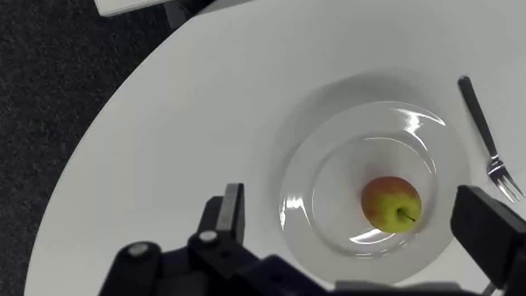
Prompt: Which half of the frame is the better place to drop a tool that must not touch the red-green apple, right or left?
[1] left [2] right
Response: 1

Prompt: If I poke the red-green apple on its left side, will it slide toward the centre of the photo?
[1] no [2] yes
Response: 1

